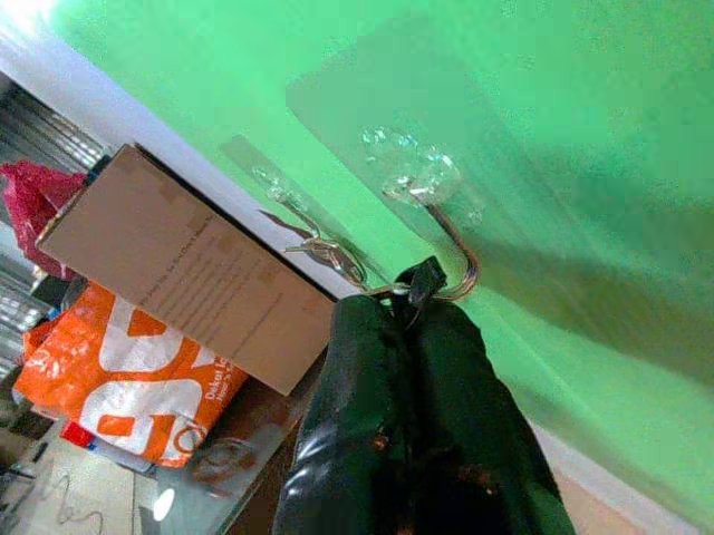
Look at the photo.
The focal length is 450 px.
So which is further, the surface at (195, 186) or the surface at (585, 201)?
the surface at (195, 186)
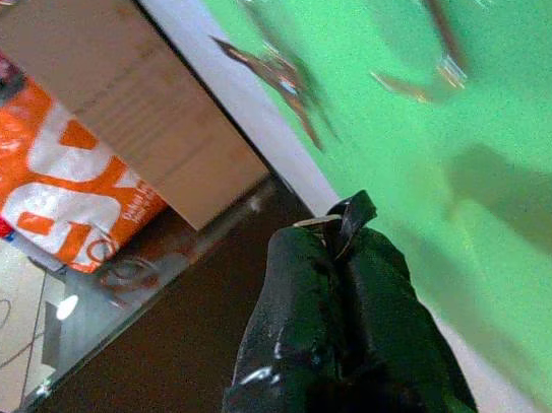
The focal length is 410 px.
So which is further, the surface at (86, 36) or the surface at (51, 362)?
the surface at (51, 362)
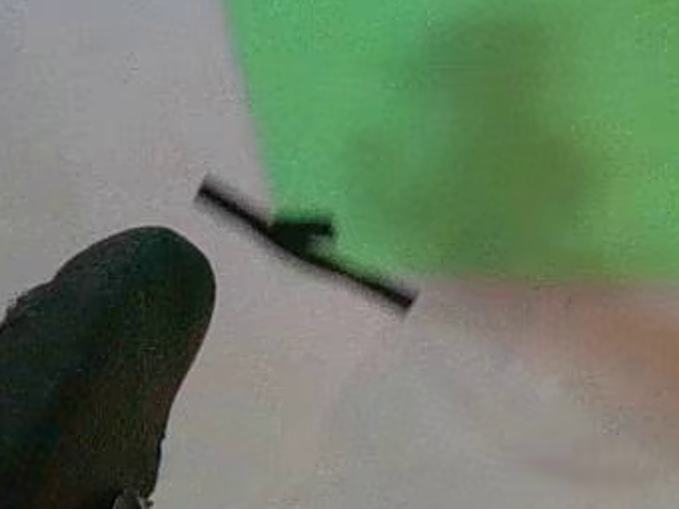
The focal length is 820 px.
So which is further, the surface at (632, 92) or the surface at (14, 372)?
the surface at (632, 92)
